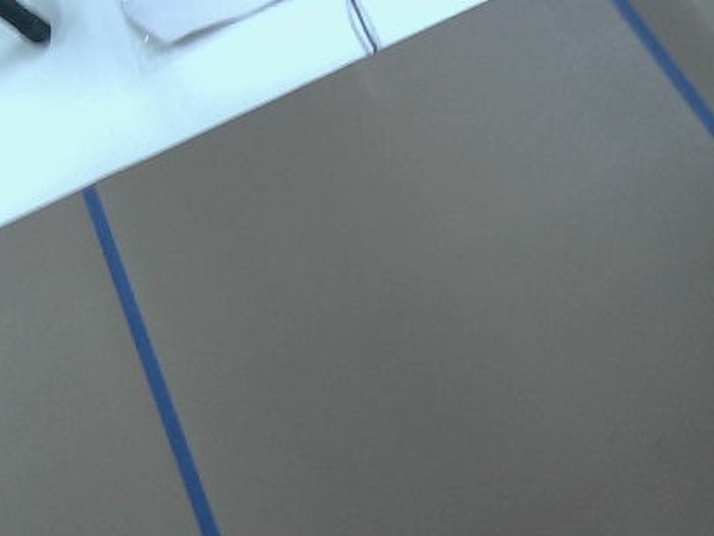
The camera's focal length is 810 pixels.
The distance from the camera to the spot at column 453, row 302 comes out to 521 millimetres.
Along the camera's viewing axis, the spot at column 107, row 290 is 546 millimetres out.
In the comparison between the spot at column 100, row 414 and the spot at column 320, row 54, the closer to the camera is the spot at column 100, row 414.
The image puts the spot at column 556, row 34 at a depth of 582 millimetres.
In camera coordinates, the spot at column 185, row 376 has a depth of 521 millimetres.
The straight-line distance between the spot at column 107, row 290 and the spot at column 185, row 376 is 83 millimetres.
